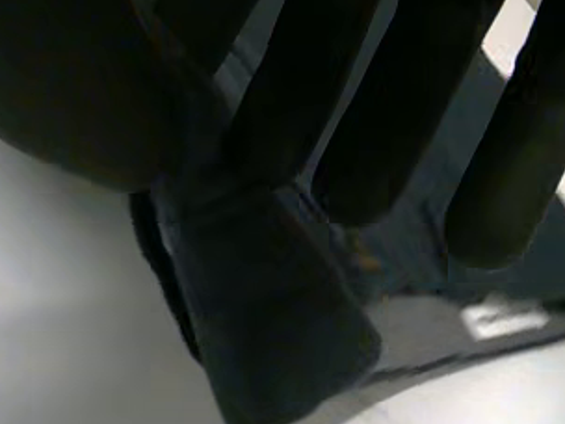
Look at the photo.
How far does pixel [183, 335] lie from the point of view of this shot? 0.265m
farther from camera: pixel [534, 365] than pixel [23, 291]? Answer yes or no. yes
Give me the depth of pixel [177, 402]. 0.248m
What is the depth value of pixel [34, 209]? 0.258m
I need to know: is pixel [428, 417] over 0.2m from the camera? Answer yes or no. yes
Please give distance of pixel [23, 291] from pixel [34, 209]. 0.034m
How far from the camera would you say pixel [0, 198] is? 0.253m
